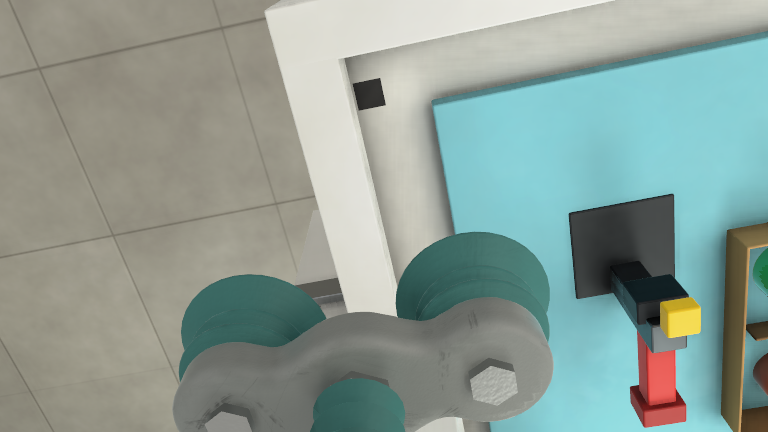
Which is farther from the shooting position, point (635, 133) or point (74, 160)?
point (74, 160)

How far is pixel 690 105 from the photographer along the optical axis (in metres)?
0.540

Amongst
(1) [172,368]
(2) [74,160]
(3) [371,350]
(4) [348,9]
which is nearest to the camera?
(3) [371,350]

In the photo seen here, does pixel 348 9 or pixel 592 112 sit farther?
pixel 592 112

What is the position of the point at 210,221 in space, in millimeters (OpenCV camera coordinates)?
(-459, 15, 1602)

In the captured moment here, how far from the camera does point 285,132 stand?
1500mm

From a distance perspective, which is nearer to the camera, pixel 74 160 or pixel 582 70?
pixel 582 70

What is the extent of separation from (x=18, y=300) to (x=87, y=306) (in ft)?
0.626

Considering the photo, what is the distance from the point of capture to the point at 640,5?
531 mm

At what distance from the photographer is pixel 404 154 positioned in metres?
0.588

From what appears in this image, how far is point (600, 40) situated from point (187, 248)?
133.4 centimetres

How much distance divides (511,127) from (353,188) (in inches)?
6.03

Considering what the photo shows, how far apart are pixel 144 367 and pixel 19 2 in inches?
40.76

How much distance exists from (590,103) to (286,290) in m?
0.474

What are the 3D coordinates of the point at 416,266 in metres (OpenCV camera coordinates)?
(0.007, 0.010, 0.125)

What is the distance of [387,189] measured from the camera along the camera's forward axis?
60.3 centimetres

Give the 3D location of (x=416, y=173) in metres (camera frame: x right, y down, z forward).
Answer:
(0.032, -0.042, 0.596)

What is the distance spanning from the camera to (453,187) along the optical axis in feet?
1.877

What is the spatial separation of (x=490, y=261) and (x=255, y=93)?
1.411 m

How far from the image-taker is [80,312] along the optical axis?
1721 mm

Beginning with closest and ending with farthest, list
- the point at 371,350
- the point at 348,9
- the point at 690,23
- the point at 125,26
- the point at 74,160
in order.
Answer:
the point at 371,350 → the point at 348,9 → the point at 690,23 → the point at 125,26 → the point at 74,160

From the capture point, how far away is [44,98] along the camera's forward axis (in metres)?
1.463

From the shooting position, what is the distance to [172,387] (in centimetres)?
183.5
